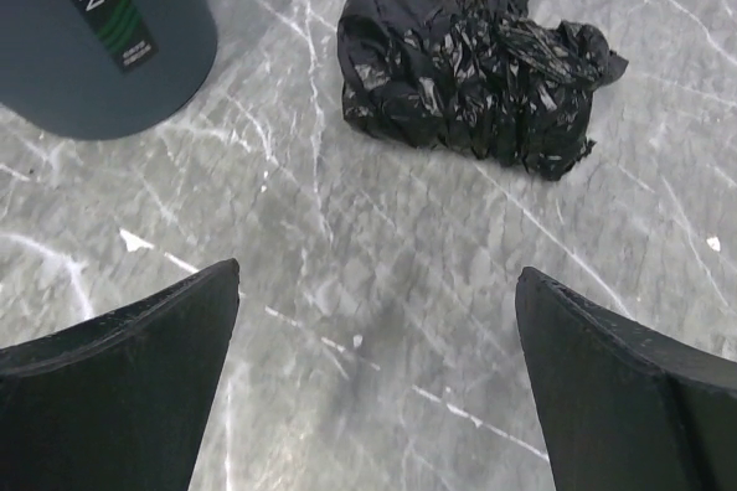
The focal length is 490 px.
The trash bag @ (x=451, y=67) lies ahead of the gripper tips, along the gripper axis, by 17.5 cm.
The off-center distance of the trash bag @ (x=451, y=67) from the gripper centerline is 3.7 cm right.
